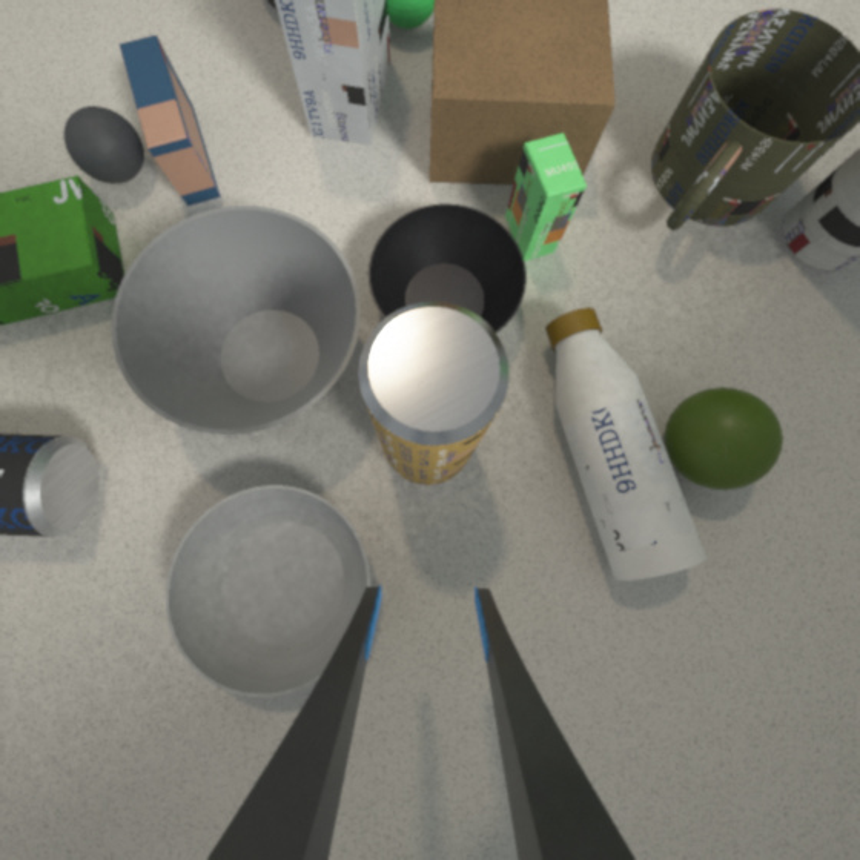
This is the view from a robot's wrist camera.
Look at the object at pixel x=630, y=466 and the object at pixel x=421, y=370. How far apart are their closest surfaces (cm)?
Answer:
5 centimetres
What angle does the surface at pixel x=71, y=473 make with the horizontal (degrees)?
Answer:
90 deg
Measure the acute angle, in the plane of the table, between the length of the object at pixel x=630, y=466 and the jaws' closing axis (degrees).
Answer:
73 deg
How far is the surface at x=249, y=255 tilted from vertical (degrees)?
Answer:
28 deg
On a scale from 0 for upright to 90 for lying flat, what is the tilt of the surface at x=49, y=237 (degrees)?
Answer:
90 deg
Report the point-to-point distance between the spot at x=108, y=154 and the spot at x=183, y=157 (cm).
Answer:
5 centimetres
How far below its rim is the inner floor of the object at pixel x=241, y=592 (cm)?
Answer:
3 centimetres
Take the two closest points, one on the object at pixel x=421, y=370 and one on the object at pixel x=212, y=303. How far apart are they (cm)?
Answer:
2 centimetres
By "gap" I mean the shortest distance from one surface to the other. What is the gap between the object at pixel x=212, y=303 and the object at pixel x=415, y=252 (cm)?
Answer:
2 centimetres
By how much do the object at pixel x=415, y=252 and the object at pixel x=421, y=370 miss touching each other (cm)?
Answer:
2 centimetres
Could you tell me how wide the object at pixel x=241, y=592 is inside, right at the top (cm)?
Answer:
10 centimetres
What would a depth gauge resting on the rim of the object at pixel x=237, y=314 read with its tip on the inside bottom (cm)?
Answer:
6 centimetres
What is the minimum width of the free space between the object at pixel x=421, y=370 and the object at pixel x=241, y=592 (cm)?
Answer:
4 centimetres
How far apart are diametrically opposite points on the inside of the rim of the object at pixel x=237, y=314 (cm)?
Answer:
12 centimetres
